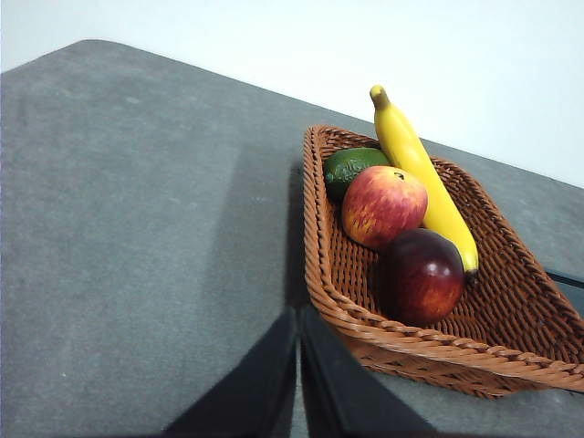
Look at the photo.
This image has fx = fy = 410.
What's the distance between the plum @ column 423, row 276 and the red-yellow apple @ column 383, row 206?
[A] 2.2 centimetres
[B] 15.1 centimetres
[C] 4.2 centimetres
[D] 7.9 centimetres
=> [D]
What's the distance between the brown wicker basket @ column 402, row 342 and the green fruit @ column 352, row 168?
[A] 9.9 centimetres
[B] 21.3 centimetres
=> [B]
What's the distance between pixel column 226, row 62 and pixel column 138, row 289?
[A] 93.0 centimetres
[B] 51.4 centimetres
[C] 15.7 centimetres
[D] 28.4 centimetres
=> [B]
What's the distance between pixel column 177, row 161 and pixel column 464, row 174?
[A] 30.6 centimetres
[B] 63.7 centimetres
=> [A]
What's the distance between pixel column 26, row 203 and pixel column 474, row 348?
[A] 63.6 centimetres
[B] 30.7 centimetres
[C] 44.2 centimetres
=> [B]
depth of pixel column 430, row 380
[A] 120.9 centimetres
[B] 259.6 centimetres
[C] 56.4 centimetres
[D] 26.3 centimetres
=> [D]
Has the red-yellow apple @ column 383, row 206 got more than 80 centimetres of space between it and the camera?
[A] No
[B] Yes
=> [A]
